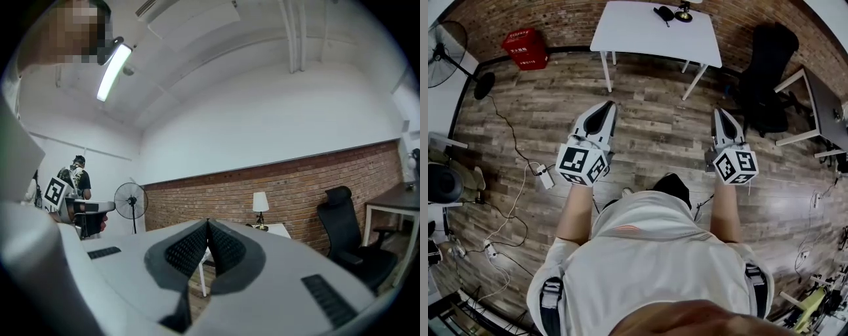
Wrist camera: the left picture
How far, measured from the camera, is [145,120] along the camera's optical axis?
2.364 meters

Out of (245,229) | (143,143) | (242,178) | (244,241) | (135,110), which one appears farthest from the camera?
(143,143)

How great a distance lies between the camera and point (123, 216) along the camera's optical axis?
64.55 inches

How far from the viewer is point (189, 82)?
1521 millimetres

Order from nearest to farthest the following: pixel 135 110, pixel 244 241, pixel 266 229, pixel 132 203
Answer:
1. pixel 244 241
2. pixel 266 229
3. pixel 132 203
4. pixel 135 110

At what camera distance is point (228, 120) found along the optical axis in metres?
1.307

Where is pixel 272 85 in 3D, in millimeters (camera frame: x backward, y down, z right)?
(-1042, -1225, 922)

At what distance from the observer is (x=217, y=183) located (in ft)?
4.524

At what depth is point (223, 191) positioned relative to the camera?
131.2 centimetres

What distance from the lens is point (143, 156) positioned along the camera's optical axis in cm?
244.7

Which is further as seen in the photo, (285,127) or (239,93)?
(239,93)

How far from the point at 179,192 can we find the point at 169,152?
78.7 cm

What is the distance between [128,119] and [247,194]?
337.2 cm

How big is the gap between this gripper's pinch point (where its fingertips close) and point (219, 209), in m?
1.293

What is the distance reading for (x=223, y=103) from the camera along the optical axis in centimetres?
139.7

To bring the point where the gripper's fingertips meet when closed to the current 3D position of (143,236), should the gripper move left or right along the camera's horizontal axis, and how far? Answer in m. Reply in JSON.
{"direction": "left", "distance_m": 0.044}

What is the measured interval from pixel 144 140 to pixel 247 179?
9.684 feet

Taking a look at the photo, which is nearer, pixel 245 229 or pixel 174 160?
pixel 245 229

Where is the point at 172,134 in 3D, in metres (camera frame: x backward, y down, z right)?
(-1.900, -0.710, -0.761)

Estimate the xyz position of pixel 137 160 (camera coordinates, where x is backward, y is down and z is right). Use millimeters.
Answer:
(-2549, -267, -2097)

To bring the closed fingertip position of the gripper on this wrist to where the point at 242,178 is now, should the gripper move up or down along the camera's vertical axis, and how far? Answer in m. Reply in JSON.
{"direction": "down", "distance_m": 0.057}

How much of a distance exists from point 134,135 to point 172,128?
5.412ft

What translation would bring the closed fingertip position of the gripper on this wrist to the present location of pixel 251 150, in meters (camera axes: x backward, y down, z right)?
(-0.980, -0.272, 0.495)

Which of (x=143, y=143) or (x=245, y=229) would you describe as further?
(x=143, y=143)

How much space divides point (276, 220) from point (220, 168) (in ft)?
3.005

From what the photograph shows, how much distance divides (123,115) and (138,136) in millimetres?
786

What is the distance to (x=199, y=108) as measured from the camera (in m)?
1.650
